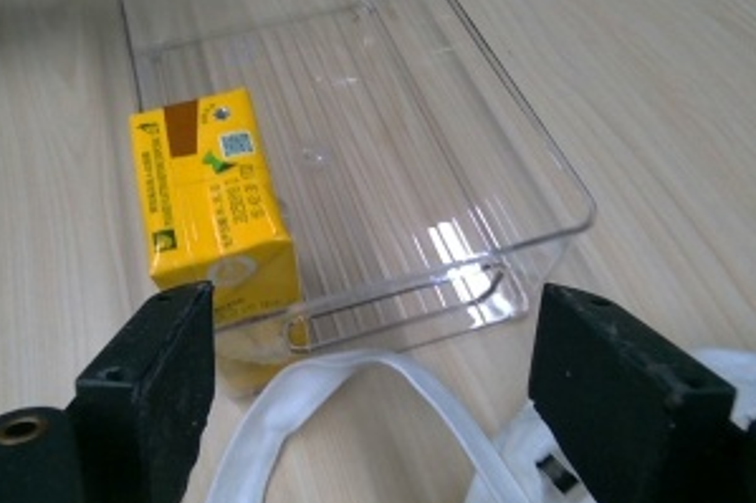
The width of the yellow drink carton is 37 mm.
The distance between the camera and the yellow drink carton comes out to 157 mm.
